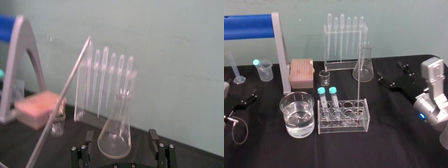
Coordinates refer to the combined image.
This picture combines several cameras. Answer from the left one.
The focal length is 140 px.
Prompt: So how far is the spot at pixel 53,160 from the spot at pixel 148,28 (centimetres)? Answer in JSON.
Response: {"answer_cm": 57.6}

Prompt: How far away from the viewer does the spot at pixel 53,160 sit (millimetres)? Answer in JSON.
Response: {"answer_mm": 290}

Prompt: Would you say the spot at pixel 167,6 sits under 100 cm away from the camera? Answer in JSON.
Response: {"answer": true}

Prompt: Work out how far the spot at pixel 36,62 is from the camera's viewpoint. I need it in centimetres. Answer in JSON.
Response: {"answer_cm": 41.4}

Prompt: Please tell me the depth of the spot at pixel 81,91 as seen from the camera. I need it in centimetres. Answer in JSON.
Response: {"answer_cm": 42.0}

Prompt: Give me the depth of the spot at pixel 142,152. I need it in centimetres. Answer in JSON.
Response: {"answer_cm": 34.9}

